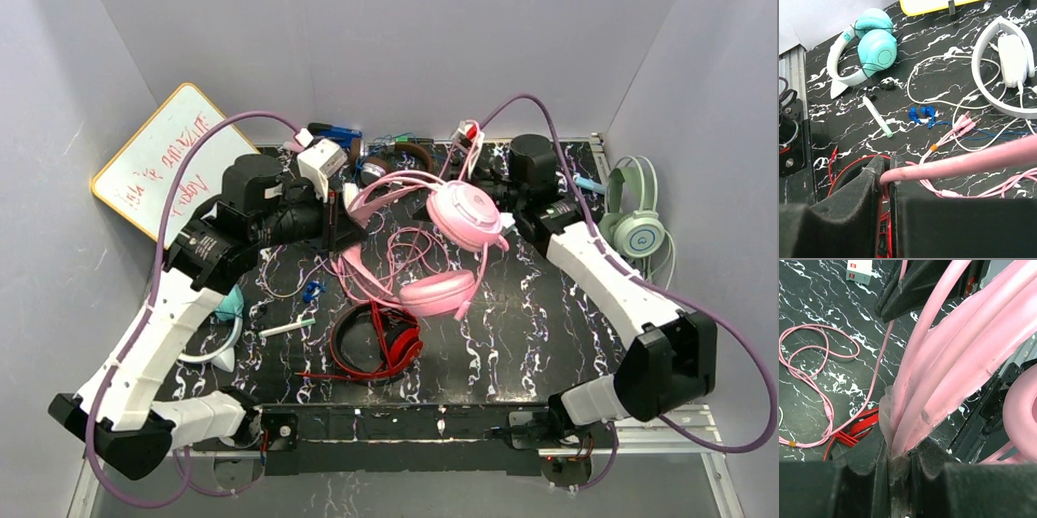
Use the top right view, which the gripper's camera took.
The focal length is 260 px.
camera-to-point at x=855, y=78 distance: 57.2 centimeters
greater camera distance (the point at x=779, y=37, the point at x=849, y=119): the point at x=779, y=37
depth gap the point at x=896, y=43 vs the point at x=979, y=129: 11.5 centimeters
